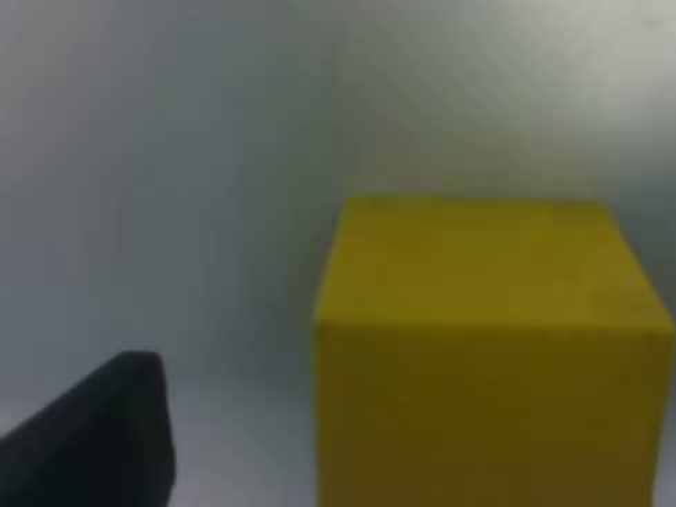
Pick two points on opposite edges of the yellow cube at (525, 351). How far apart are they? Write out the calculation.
True size ~ 4.1 cm
Edges: (314, 351), (673, 351)
Size in pixels = 673 - 314 = 359 px
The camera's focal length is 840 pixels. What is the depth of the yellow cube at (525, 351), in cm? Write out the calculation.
Depth = focal length * true size / size in pixels = 840 * 4.1 / 359 = 9.6 cm
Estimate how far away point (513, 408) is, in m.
0.099
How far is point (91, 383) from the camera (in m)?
0.111
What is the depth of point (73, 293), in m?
0.131
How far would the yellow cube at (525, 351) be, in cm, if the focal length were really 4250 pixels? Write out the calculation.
Depth = focal length * true size / size in pixels = 4250 * 4.1 / 359 = 48.5 cm
